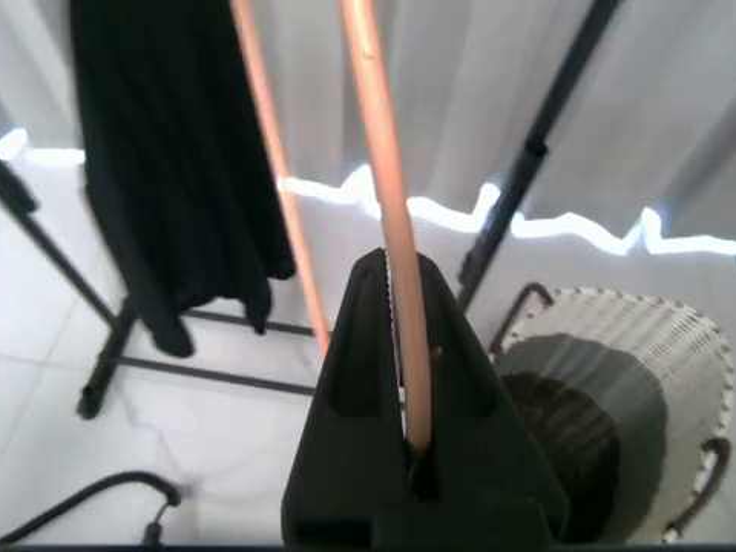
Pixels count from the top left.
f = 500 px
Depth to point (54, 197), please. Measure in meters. 1.279 m.
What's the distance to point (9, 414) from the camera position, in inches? 40.6 in.
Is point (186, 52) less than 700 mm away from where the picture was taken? Yep.
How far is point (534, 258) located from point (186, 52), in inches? 43.0 in.
